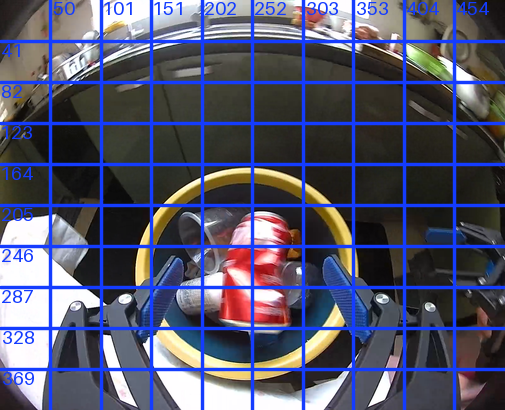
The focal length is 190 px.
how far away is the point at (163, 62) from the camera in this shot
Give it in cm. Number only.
30.7
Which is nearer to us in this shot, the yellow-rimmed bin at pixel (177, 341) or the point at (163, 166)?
yellow-rimmed bin at pixel (177, 341)
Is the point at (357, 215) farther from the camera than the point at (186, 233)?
yes
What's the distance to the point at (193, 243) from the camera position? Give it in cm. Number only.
23.2
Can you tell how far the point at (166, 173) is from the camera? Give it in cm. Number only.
65.2
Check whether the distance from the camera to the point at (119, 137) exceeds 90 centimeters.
no
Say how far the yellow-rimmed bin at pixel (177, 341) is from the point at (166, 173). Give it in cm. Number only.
62.0
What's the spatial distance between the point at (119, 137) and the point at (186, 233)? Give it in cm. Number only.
51.4
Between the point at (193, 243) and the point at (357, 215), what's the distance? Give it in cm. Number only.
79.1
